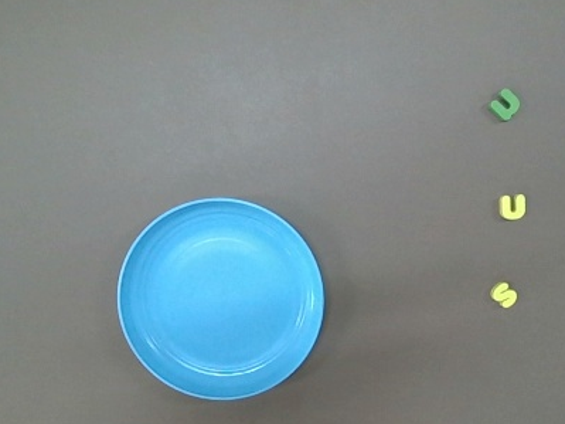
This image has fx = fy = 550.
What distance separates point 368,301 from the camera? approximately 21.5 inches
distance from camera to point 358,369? approximately 21.6 inches
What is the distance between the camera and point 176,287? approximately 21.2 inches
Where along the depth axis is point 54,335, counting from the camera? approximately 21.6 inches
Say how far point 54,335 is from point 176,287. approximately 5.4 inches
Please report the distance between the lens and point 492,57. approximately 21.0 inches
